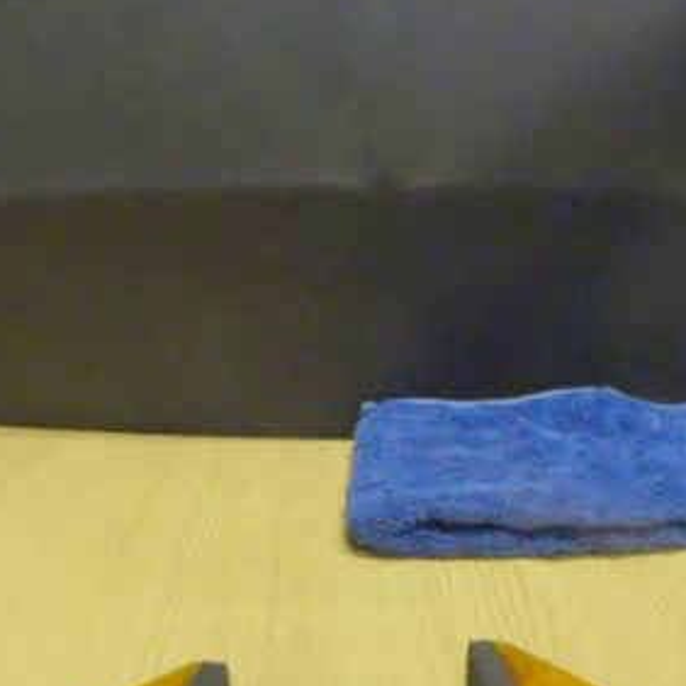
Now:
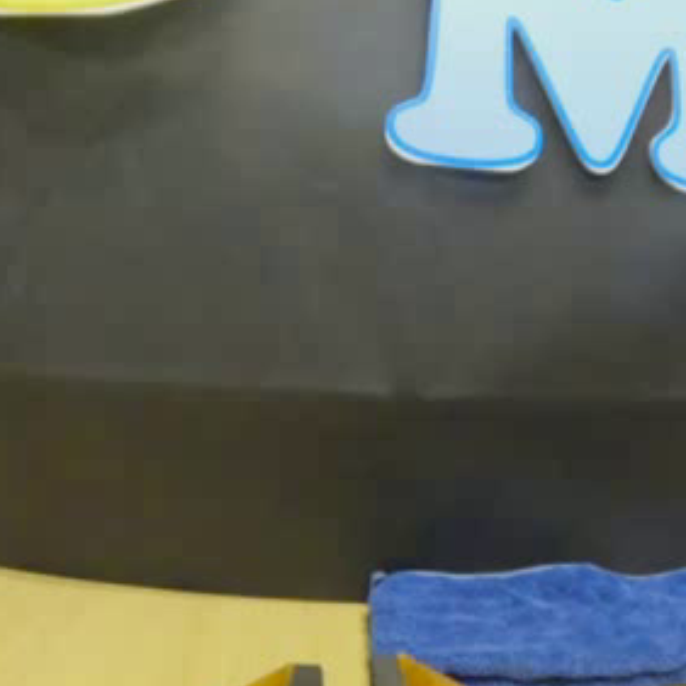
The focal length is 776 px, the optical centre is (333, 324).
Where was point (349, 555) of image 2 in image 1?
[335, 386]
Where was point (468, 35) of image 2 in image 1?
out of view
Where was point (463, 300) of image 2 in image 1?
[443, 85]
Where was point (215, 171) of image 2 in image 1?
out of view
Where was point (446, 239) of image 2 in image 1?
[418, 18]
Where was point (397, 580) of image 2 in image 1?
[388, 409]
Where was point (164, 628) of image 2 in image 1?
[123, 477]
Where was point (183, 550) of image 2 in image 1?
[148, 389]
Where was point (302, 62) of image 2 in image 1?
out of view
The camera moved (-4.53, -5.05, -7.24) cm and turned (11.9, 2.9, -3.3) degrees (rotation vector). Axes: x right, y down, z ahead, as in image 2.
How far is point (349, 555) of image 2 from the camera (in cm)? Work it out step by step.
In image 1: (335, 386)
Lens distortion: too large to triangulate
Depth ≈ 58.9 cm
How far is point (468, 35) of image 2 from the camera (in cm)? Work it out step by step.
In image 1: out of view, so can't triangulate
Depth ≈ 60.6 cm
